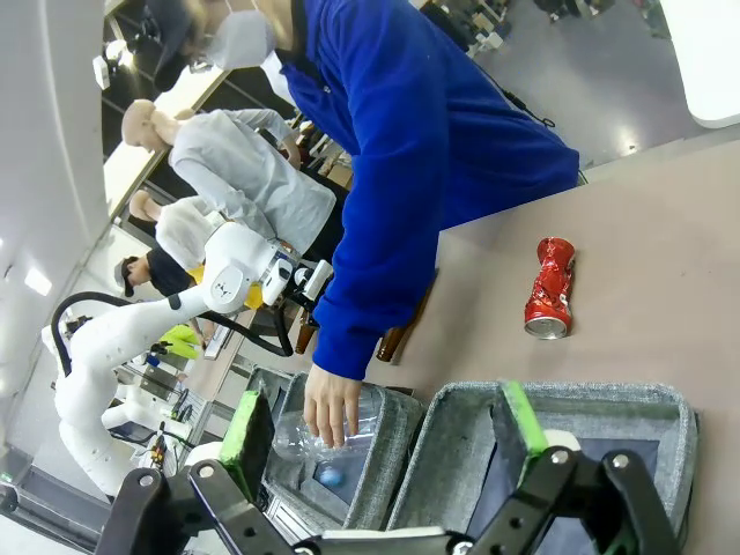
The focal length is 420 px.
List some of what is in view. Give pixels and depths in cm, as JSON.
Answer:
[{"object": "red can", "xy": [546, 289], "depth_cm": 46.5}, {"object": "Can basket", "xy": [600, 396], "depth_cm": 30.4}]

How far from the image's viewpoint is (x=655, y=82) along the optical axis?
161.3 centimetres

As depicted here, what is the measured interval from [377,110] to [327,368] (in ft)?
1.12

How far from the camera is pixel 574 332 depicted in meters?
0.45

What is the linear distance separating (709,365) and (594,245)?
0.23 m

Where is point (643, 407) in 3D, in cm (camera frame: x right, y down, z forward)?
(24.1, 10.6, 30.4)

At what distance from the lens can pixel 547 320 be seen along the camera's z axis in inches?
17.61

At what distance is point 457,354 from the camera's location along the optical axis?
1.981 ft

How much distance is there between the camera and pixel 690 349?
0.32 m

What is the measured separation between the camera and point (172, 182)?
547.4 cm

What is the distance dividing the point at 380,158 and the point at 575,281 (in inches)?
11.31

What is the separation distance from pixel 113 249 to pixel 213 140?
17.426 feet

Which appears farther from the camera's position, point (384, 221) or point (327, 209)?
point (327, 209)

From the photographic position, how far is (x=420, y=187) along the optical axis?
0.51m

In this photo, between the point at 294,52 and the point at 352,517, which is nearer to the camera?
the point at 352,517

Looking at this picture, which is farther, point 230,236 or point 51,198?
point 51,198

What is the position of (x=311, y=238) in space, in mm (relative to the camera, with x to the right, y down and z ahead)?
(-207, -169, 1464)

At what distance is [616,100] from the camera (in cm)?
181.7
